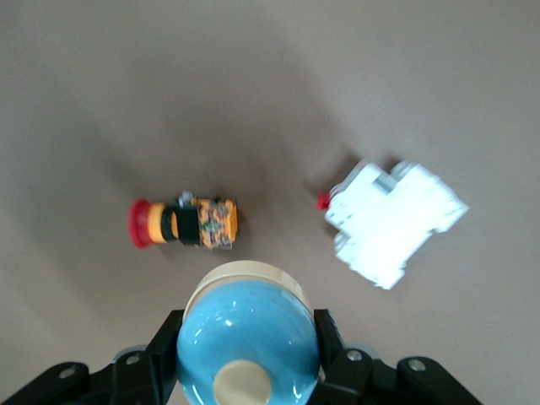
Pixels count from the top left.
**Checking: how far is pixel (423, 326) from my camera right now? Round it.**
That's 10 in.

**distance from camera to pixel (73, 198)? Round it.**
I'd say 11 in.

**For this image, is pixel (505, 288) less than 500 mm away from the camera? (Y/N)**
Y.

